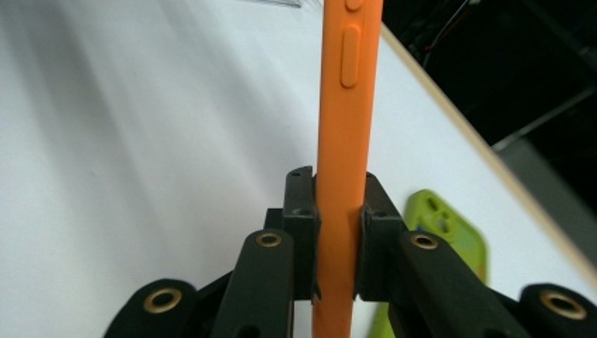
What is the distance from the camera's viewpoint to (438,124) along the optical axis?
351 mm

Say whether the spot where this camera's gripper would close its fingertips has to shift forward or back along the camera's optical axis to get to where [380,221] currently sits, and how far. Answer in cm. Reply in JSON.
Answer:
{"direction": "back", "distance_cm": 3.9}

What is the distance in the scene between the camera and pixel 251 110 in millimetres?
217

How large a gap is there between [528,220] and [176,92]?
0.37 meters

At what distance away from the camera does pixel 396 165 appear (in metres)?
0.27

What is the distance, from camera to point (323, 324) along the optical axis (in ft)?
0.29

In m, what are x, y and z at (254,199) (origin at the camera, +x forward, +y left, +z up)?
(0.179, 0.026, -0.018)

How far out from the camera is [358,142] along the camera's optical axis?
73 millimetres

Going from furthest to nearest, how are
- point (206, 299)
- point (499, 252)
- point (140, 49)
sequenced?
point (499, 252), point (140, 49), point (206, 299)

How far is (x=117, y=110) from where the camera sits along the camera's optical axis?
0.17 meters

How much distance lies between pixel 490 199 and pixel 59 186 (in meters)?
0.35

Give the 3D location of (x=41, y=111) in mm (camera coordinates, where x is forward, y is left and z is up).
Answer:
(149, 126, 28)

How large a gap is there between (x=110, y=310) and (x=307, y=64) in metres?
0.24

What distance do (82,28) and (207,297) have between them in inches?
8.00

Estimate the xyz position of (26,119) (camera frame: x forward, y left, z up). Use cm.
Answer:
(14.3, 12.9, 2.4)

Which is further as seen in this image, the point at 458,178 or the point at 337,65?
the point at 458,178

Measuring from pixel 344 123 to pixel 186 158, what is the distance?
0.12 meters

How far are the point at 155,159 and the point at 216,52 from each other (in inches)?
4.33

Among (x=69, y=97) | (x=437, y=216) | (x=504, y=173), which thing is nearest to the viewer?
(x=69, y=97)

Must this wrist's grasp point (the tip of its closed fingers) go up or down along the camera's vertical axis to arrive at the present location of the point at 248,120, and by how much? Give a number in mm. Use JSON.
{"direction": "up", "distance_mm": 40}

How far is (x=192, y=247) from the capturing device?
0.15 m

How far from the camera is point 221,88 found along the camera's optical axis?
0.707ft

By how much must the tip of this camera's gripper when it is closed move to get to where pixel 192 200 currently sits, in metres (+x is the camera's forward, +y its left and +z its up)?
(0.048, 0.065, -0.010)

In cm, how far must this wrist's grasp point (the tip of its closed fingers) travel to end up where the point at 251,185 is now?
8.0

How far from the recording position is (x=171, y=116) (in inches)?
7.19

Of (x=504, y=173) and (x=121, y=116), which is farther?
(x=504, y=173)

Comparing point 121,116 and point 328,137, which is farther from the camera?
point 121,116
